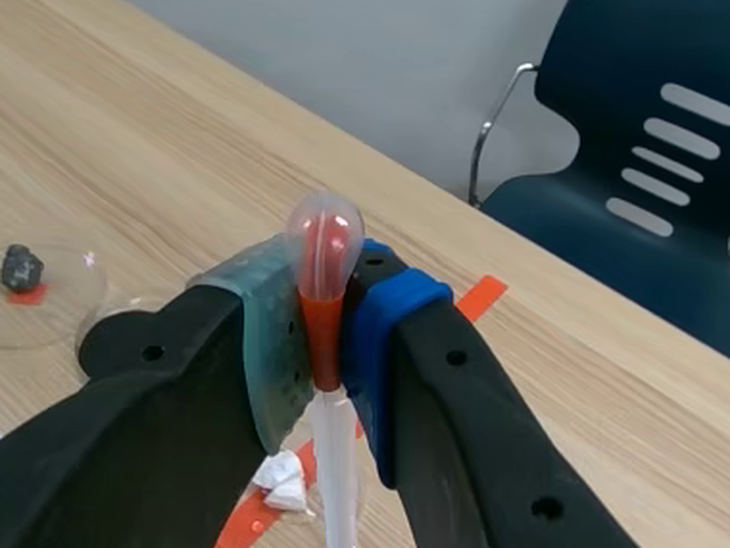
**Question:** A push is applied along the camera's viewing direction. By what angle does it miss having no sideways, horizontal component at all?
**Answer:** 46°

